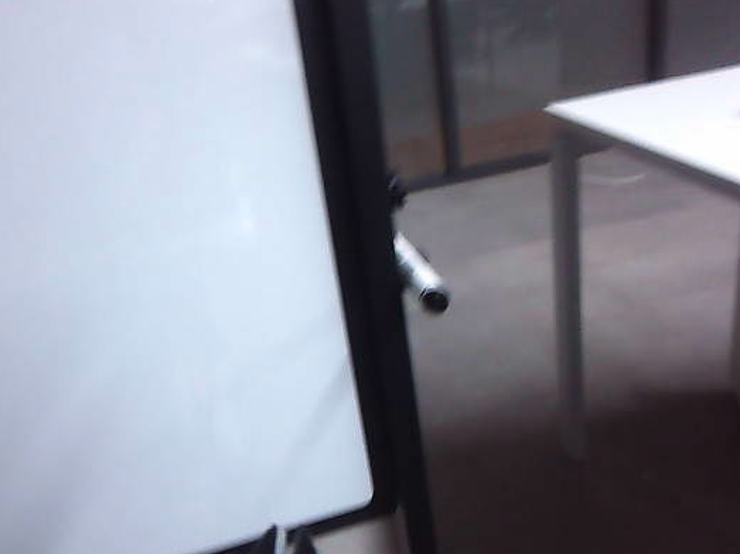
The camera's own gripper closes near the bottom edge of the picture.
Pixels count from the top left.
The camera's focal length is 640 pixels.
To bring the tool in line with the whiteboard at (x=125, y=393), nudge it left.
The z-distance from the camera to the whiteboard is forty centimetres.
